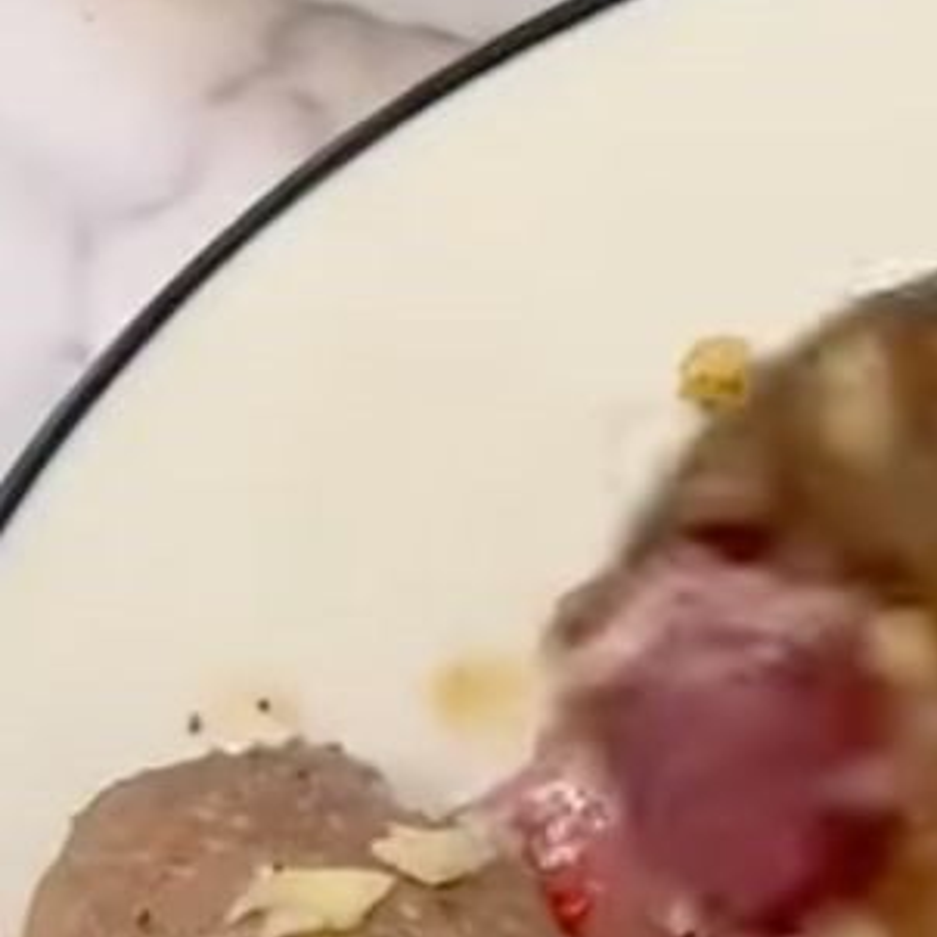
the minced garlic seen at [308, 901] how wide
Around 6 mm, I'd say.
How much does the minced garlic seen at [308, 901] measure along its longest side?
Approximately 16 mm.
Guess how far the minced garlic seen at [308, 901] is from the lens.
I'd say 754 mm.
